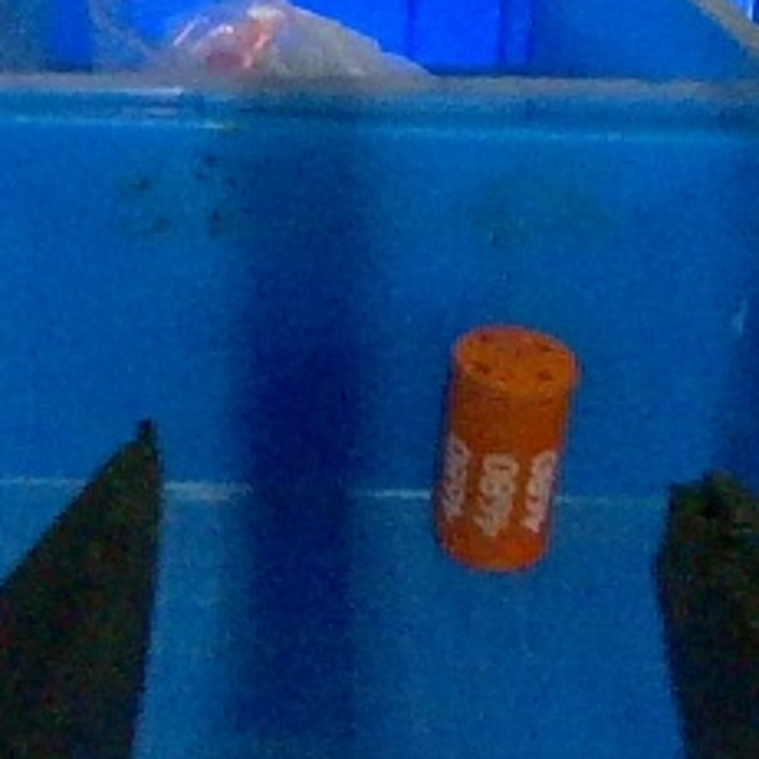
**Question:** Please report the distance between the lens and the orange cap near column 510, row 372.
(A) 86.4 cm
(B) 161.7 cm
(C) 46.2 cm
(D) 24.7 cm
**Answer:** (C) 46.2 cm

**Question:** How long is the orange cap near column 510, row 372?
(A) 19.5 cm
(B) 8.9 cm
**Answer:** (B) 8.9 cm

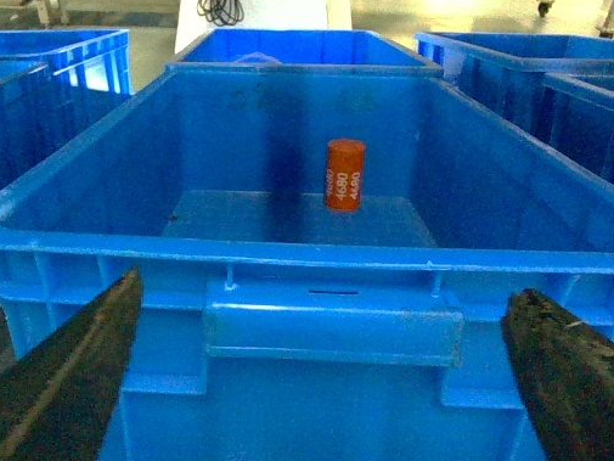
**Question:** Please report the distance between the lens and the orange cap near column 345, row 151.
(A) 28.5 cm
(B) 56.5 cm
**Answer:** (B) 56.5 cm

